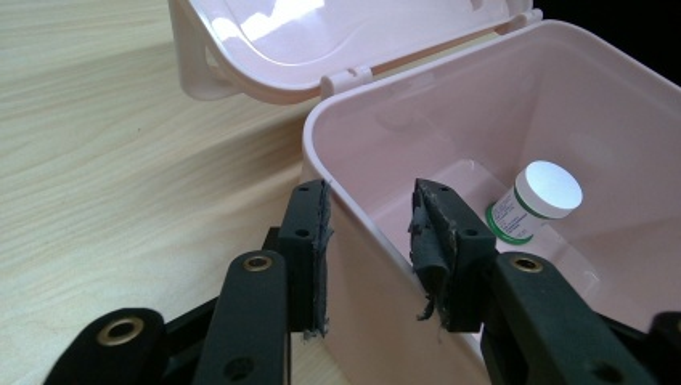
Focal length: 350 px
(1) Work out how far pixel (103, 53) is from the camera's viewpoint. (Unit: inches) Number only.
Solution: 11.7
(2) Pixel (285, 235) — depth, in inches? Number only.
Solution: 2.8
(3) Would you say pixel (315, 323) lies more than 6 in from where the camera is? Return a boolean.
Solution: false
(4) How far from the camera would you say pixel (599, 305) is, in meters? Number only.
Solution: 0.250
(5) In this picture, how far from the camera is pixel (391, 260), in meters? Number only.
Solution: 0.085
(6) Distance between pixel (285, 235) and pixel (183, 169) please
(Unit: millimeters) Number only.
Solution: 202
